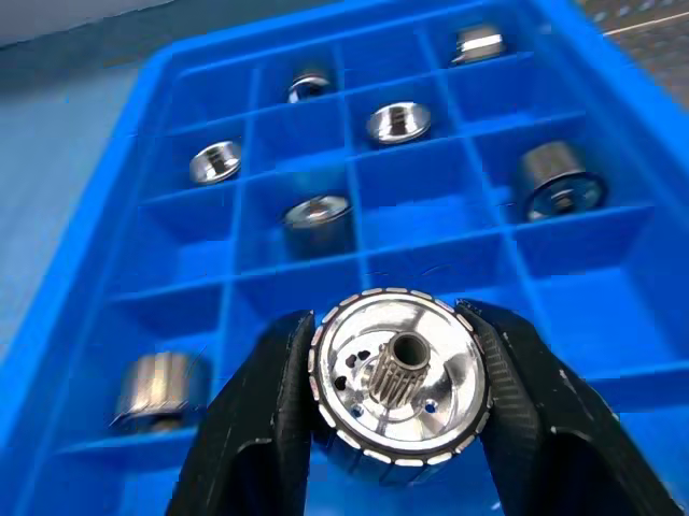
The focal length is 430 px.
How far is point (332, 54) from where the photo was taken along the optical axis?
0.230 metres

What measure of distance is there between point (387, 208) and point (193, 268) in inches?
3.84

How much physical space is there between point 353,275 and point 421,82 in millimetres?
107

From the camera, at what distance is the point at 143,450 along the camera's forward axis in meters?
0.129

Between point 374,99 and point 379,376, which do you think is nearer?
point 379,376

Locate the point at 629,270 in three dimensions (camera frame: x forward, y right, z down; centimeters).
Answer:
(16.0, 10.7, 0.4)

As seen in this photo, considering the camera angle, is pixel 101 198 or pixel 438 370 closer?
pixel 438 370

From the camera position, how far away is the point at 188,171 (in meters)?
0.224

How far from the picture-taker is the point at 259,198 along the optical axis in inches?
7.64

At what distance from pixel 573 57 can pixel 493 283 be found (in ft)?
0.332

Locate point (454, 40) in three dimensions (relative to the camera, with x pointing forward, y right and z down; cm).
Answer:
(22.9, 5.9, -11.9)

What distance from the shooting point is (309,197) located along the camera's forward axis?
0.193 m

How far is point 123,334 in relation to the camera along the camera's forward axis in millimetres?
160

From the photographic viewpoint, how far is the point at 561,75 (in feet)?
0.609

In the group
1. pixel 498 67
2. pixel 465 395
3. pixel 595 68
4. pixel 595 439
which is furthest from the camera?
pixel 498 67

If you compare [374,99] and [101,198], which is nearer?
[101,198]

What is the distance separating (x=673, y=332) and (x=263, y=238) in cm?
15.9

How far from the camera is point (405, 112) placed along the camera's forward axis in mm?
207

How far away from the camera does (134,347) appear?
0.539 ft

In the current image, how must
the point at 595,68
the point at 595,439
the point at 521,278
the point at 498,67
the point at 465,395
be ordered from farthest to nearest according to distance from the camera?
1. the point at 498,67
2. the point at 595,68
3. the point at 521,278
4. the point at 465,395
5. the point at 595,439

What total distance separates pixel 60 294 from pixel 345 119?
0.466 ft

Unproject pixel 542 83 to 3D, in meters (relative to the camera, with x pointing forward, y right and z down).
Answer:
(0.203, 0.094, -0.085)

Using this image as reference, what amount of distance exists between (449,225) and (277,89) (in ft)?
0.418
